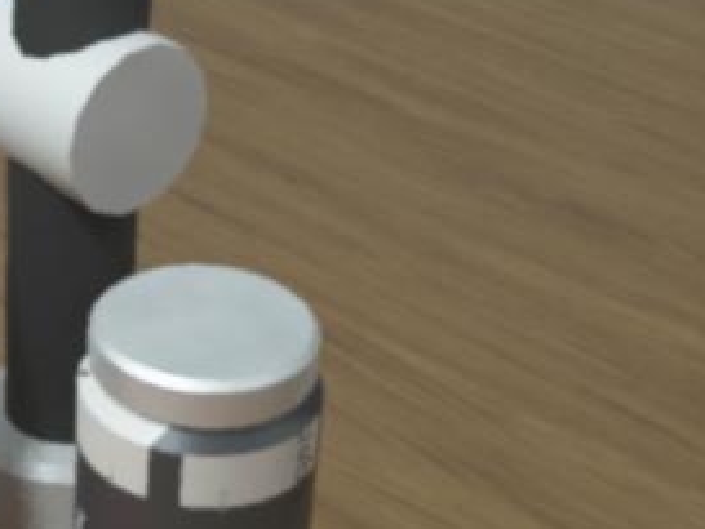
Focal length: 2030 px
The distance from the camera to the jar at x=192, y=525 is 53.3 centimeters.
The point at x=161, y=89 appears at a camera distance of 60.9 centimeters.
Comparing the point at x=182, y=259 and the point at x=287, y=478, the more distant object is the point at x=182, y=259.
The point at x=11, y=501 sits 66.4 centimeters from the camera.
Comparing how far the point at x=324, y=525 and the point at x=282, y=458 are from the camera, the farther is the point at x=324, y=525.
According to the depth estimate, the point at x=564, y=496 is 232.7 centimeters from the camera.
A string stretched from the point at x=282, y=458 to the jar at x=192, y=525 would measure 2.9 centimeters.
